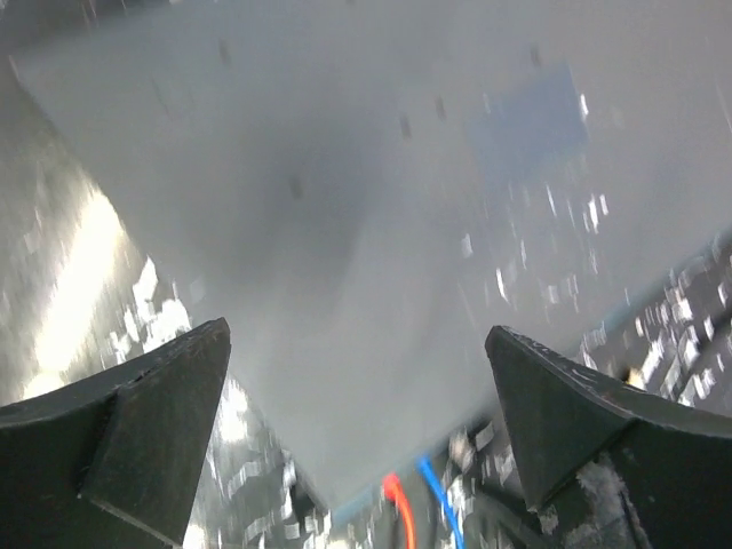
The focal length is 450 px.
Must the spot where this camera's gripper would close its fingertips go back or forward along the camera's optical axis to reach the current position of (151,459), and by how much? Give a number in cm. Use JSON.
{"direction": "back", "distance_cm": 5.6}

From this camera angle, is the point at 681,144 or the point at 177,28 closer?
the point at 177,28

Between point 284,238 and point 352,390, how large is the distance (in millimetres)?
97

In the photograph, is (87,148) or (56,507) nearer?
(56,507)

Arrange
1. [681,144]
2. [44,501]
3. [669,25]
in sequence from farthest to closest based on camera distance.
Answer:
[681,144], [669,25], [44,501]

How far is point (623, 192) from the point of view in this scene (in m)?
0.296

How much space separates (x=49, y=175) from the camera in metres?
0.227

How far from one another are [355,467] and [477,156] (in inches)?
7.84

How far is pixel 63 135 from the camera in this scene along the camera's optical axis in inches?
7.46

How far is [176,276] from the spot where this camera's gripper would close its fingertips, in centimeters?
11.5

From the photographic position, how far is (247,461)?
0.967 ft

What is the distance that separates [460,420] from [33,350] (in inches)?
9.98

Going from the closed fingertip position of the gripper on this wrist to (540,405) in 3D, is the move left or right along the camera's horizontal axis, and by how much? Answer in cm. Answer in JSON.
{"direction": "right", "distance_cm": 4.5}

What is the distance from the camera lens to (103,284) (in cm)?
24.5

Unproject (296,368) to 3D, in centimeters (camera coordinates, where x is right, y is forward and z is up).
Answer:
(-3.9, 24.6, -5.0)

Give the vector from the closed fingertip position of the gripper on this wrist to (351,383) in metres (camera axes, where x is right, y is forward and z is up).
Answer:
(-0.007, 0.110, -0.042)

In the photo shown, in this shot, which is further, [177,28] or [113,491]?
[177,28]

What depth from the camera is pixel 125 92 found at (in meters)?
0.193

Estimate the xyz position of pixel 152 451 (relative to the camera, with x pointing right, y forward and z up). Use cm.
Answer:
(-4.6, 9.4, -3.7)

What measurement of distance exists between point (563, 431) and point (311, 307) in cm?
16.2

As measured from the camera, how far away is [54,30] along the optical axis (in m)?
0.198

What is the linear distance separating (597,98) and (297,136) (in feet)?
0.625

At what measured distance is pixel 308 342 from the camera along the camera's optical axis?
0.804 ft

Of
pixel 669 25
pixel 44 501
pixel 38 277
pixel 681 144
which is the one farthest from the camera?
pixel 681 144

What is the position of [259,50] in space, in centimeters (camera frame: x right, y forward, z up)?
(-5.1, 20.7, 10.7)

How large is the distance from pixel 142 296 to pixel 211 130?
107 millimetres

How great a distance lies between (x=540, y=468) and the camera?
0.110 metres
